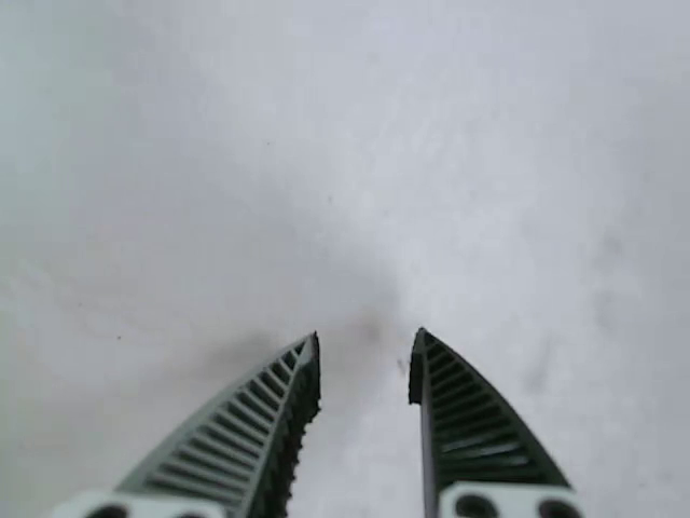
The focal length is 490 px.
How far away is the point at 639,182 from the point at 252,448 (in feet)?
0.41

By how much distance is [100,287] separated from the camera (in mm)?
135

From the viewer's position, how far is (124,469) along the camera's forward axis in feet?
0.44

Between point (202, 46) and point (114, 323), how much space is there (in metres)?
0.08

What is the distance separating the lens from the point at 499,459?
7.9 centimetres

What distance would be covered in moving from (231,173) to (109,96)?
0.131 ft

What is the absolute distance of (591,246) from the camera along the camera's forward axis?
0.14 metres

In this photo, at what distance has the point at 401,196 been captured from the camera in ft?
0.45

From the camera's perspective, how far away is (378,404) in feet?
0.45

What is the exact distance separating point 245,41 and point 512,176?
0.277 ft

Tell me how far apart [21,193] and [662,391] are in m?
0.19

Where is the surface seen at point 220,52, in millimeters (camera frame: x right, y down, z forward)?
(-35, -58, 137)

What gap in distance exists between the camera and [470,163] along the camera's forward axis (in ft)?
0.45

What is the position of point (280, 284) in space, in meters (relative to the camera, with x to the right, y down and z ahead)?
(-0.018, 0.007, 0.136)

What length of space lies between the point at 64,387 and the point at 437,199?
0.380 ft

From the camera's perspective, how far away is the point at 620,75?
139 millimetres

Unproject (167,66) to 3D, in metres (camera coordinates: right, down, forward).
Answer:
(-0.050, -0.054, 0.137)

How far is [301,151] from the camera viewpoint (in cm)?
13.7
